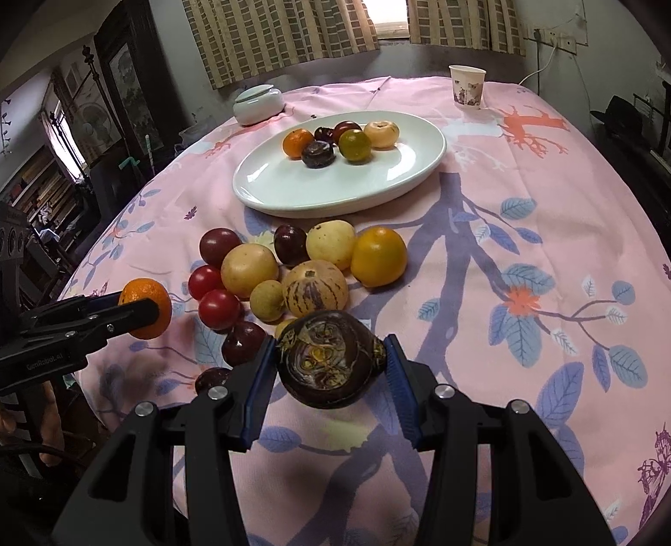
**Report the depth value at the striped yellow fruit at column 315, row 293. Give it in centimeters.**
I'd estimate 15.5 cm.

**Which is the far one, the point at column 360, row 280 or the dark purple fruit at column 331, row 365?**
The point at column 360, row 280.

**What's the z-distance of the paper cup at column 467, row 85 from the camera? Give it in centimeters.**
34.8 cm, roughly.

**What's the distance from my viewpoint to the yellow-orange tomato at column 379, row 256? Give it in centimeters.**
I'd say 16.8 cm.

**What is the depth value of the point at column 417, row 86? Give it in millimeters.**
It's roughly 513 mm from the lens.

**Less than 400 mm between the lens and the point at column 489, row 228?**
Yes

